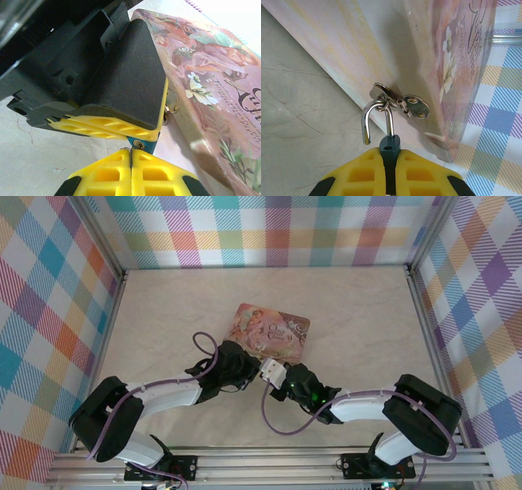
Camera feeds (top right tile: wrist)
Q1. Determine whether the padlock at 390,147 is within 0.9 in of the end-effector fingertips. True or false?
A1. True.

